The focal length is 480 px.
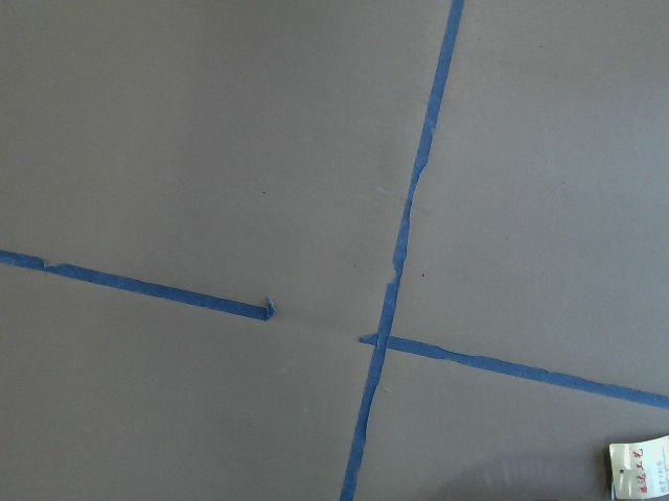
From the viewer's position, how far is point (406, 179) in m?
0.388

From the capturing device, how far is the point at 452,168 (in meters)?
0.389

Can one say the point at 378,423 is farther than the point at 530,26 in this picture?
No

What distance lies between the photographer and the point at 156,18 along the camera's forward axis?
39.2 cm

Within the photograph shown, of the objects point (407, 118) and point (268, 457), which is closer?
point (268, 457)

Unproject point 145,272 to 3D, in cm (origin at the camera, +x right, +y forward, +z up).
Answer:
(-14.8, 37.6, -1.9)

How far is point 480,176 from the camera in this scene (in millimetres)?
390

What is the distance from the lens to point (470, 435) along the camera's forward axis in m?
0.373

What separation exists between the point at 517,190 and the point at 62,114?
1.212 ft

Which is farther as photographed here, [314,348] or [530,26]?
[530,26]

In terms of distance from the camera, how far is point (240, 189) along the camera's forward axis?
38.3 centimetres

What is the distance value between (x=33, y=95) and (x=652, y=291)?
1.703 feet

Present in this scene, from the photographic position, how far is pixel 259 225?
0.382 metres

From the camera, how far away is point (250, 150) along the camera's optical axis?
1.266 feet

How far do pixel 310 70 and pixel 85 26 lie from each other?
18.6 cm

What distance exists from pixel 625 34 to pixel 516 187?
0.162m

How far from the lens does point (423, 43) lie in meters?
0.397

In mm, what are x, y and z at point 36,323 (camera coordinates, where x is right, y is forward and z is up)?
(-231, 371, -57)

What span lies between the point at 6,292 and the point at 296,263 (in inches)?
8.83

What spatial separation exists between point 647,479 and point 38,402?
46.7cm

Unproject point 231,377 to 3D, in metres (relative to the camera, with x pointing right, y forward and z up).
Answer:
(-0.080, 0.372, -0.099)
